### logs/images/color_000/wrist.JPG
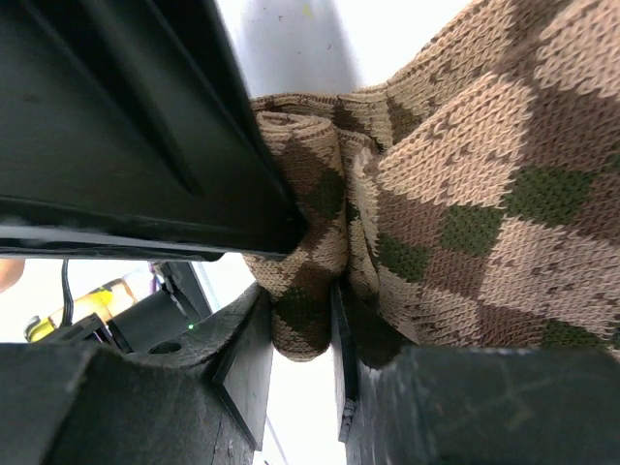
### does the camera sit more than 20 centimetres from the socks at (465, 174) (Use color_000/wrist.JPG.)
No

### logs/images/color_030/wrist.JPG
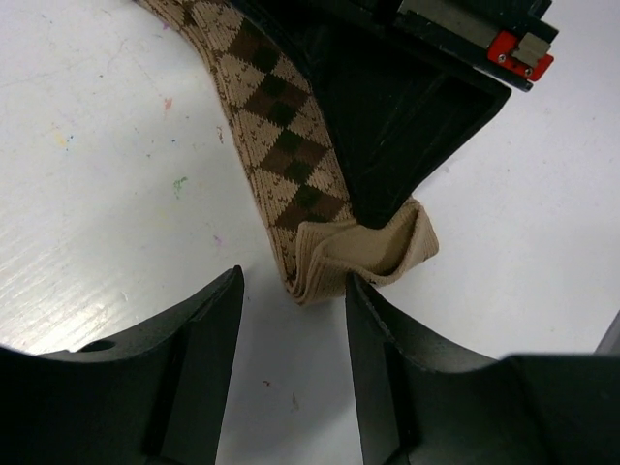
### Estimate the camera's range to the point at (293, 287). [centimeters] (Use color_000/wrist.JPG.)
11.6 centimetres

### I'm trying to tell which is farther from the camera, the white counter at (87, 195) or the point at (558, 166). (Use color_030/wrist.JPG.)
The point at (558, 166)

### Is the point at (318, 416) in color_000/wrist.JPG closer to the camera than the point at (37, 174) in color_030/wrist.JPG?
No

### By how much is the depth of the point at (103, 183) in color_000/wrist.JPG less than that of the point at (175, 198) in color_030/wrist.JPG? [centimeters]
10.2 centimetres

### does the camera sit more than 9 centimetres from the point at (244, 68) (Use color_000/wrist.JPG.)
Yes

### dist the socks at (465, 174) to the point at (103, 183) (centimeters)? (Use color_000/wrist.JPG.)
6.5 centimetres

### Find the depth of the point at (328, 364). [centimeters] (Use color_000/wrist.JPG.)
20.8 centimetres

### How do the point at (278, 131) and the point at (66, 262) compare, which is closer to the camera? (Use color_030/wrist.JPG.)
The point at (66, 262)

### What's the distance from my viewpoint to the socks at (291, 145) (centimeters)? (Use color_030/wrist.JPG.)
17.9 centimetres

